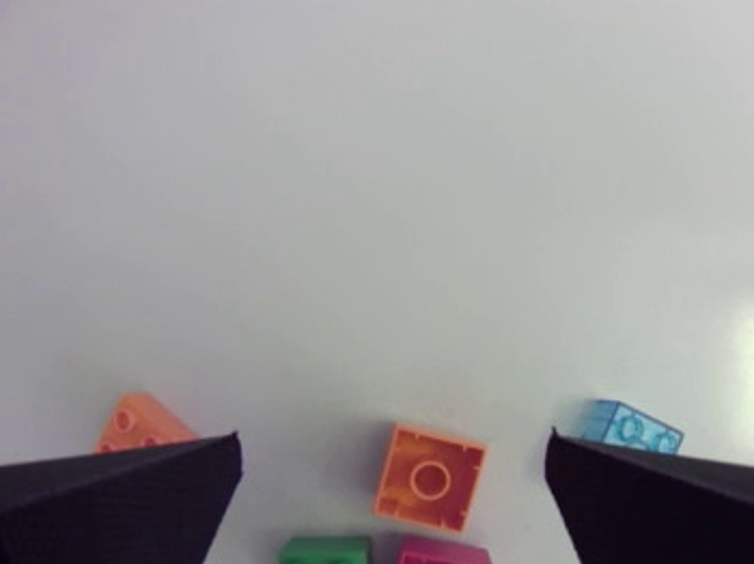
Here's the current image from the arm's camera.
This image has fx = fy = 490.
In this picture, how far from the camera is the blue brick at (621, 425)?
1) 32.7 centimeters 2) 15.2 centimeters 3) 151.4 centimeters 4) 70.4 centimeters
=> 2
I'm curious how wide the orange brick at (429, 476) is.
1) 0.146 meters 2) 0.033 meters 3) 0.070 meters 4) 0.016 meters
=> 2
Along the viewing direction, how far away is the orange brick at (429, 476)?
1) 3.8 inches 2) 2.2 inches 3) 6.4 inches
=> 3
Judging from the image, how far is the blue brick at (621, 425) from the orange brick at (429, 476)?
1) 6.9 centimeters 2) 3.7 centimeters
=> 1
